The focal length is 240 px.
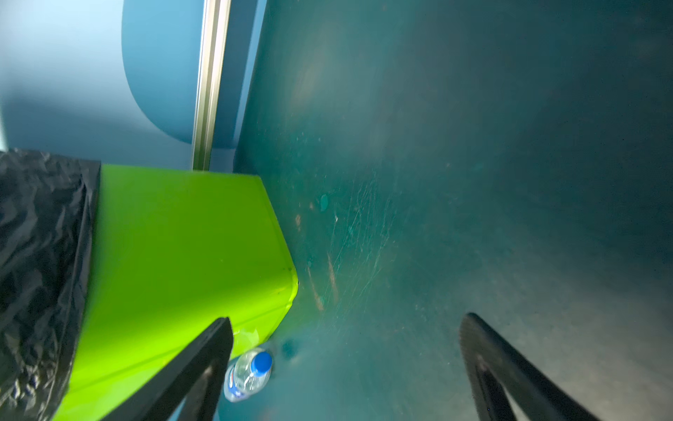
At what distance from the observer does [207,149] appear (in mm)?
452

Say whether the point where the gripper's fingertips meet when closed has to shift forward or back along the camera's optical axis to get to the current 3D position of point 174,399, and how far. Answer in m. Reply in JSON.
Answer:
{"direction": "back", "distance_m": 0.030}

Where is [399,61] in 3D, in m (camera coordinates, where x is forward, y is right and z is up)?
(0.200, 0.053, 0.104)

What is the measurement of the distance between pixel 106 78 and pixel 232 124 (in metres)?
0.193

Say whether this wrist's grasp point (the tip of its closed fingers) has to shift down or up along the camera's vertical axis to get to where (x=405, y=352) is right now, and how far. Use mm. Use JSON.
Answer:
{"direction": "down", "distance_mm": 76}

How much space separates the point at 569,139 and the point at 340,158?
181 millimetres

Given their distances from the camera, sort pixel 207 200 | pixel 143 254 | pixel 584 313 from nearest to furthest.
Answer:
1. pixel 584 313
2. pixel 143 254
3. pixel 207 200

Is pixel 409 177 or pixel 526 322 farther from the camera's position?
pixel 409 177

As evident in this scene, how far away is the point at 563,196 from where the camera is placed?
0.123 meters

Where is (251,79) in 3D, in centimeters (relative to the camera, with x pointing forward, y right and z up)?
(46.2, -16.4, 20.8)

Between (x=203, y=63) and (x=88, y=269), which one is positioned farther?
(x=203, y=63)

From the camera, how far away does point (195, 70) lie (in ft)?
1.374

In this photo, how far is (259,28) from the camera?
420 mm

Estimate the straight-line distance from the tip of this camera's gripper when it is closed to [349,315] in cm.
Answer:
17.7

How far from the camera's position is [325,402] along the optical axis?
29.3 centimetres

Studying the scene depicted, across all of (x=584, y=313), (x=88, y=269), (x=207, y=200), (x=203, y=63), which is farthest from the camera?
(x=203, y=63)

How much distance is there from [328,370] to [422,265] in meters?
0.194

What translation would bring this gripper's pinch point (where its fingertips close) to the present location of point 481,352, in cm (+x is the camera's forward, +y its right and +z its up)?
(-1.2, 5.2, -0.1)

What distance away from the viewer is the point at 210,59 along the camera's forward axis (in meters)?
0.373

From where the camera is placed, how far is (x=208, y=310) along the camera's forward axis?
0.858 ft

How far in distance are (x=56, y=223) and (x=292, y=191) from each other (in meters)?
0.243

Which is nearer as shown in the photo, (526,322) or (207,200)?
(526,322)

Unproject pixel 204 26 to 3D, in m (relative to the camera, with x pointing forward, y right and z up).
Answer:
(0.351, -0.195, 0.231)

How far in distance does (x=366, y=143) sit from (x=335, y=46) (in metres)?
0.116

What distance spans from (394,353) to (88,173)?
39.2cm

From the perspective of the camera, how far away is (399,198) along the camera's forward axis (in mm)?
203

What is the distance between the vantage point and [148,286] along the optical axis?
0.795ft
